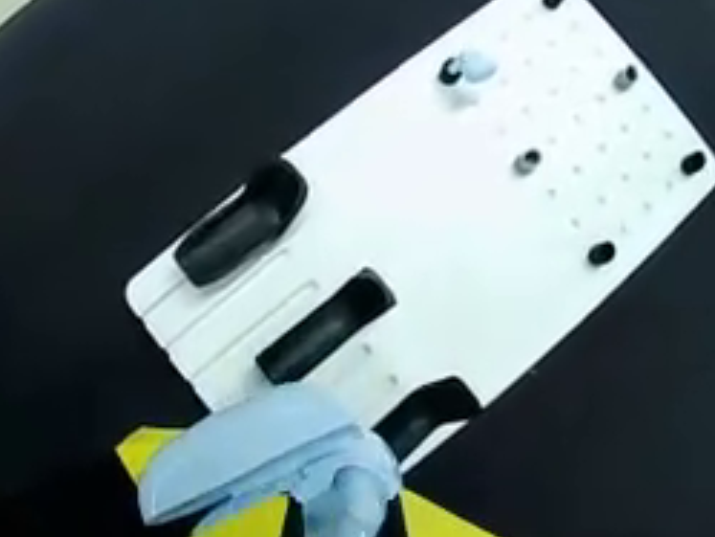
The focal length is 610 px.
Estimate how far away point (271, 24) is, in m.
0.30
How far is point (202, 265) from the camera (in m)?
0.26
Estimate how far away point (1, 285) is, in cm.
29.0
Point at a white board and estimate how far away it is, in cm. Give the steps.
Position in the image: (478, 245)
Edge pixels: (334, 117), (529, 365)
Size in pixels = √((529 - 334)² + (365 - 117)²) = 315 px
Real size ≈ 15.7 cm
Depth = focal length · real size / size in pixels = 610 · 15.7 / 315 = 30.4 cm
